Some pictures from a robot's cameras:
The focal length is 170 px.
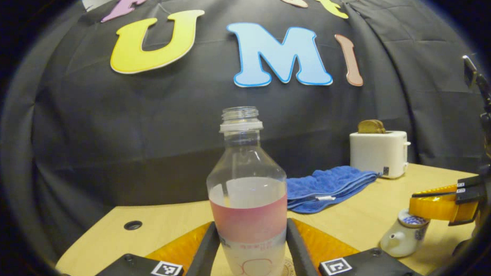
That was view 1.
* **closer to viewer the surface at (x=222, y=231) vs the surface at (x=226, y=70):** the surface at (x=222, y=231)
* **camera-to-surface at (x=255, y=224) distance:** 9.6 centimeters
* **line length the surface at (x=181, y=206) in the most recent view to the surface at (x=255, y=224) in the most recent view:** 43.6 centimeters
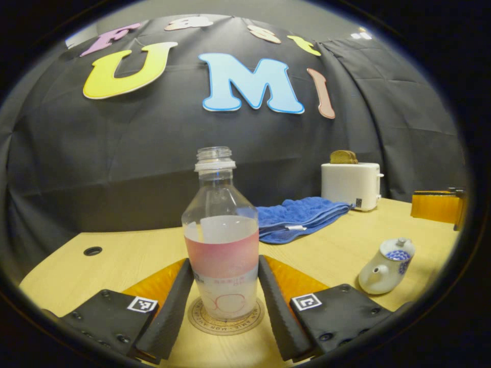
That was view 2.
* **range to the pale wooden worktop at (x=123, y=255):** 25.5 centimeters
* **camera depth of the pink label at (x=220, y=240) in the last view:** 9.8 centimeters
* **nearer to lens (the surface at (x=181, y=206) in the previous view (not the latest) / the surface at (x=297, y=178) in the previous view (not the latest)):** the surface at (x=181, y=206) in the previous view (not the latest)
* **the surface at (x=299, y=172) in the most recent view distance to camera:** 55.4 centimeters
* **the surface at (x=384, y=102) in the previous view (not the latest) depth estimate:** 62.8 centimeters
